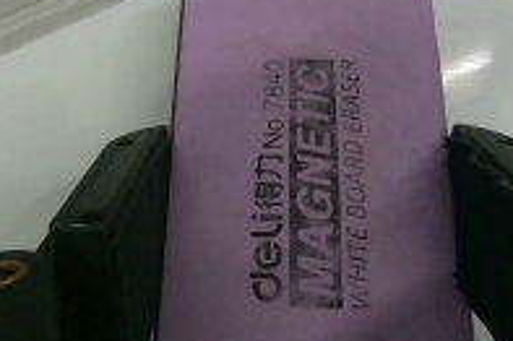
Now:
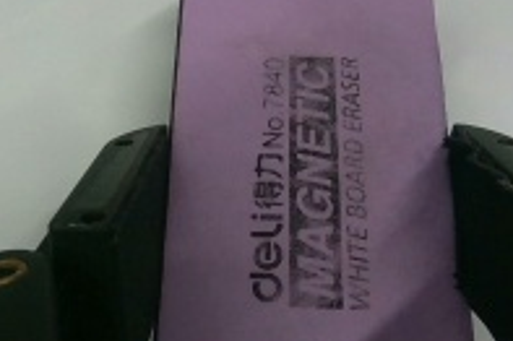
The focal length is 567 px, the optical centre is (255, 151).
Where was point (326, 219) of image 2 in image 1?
moved
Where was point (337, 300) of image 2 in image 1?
moved
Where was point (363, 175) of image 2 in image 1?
moved
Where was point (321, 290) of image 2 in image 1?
moved
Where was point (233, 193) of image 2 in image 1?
moved
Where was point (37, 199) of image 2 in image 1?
hidden
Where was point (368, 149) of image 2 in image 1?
moved
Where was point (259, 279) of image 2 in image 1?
moved
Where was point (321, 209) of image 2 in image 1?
moved
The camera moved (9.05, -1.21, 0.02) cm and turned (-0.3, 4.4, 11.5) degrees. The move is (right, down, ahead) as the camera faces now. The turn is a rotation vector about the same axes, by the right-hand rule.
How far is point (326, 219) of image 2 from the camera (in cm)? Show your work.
Match in image 1: it moved, so can't triangulate
Estimated depth ≈ 8.6 cm
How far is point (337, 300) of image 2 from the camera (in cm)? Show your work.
Match in image 1: it moved, so can't triangulate
Estimated depth ≈ 8.2 cm
